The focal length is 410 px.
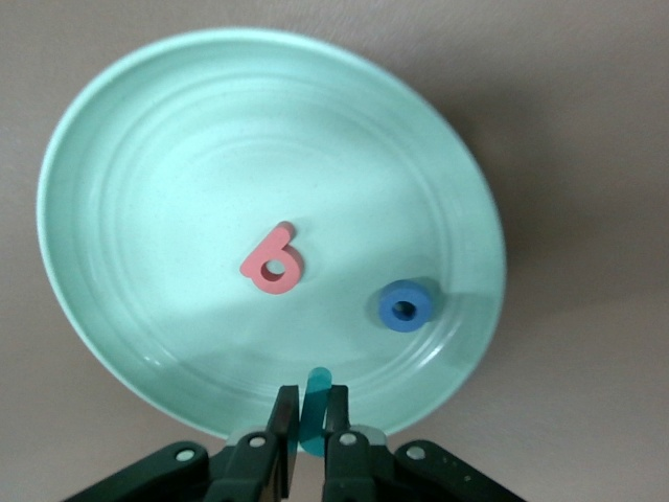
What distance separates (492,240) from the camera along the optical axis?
0.152 m

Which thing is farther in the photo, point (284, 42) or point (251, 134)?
point (251, 134)

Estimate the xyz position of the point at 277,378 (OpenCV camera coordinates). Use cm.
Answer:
(-3.2, 6.6, 21.7)

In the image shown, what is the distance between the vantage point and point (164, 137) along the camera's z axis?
0.538 ft

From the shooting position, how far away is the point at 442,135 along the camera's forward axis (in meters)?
0.137

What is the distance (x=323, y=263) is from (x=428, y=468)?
102 millimetres

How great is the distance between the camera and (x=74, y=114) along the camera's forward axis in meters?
0.146

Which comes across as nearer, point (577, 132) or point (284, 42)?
point (284, 42)

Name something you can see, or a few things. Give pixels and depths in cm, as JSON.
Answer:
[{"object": "green plate", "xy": [210, 157], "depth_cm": 16.9}]

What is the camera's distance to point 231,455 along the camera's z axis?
117 millimetres

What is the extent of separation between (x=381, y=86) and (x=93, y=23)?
0.387 feet

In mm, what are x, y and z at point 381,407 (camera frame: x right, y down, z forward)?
(22, 77, 204)

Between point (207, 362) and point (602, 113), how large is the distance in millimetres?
212

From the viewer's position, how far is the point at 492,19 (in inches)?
5.57

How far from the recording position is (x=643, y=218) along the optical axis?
0.166 metres

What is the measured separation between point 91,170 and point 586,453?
11.44 inches

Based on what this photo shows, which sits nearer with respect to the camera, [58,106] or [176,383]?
[58,106]

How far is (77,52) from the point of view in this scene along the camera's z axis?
16.3cm
